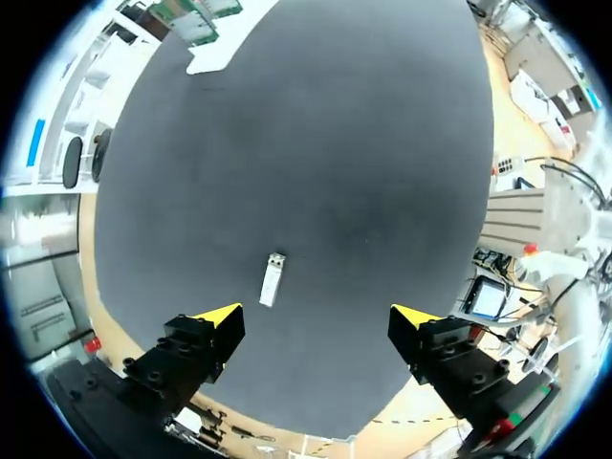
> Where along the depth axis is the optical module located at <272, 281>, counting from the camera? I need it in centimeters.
Roughly 19 cm.
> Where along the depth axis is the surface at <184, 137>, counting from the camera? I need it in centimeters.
Roughly 20 cm.
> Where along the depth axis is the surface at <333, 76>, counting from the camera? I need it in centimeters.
Roughly 18 cm.
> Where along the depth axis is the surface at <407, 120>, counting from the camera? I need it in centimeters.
Roughly 17 cm.
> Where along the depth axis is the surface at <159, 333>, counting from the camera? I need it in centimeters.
Roughly 23 cm.
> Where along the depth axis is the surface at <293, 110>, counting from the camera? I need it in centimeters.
Roughly 19 cm.
